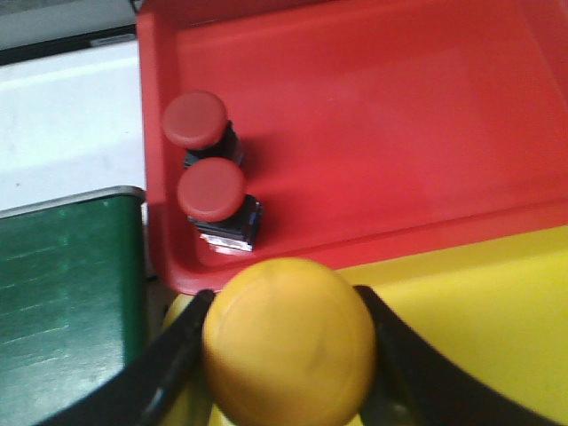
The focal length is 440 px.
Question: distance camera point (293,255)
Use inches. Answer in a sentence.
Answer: That's 11.3 in.

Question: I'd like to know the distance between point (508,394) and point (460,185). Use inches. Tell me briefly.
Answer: Roughly 5.4 in in a straight line.

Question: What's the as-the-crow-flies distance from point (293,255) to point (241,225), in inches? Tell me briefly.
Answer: Close to 1.6 in.

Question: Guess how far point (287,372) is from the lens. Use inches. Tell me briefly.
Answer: About 3.5 in.

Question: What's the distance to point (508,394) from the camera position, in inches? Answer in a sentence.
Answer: I'd say 10.4 in.

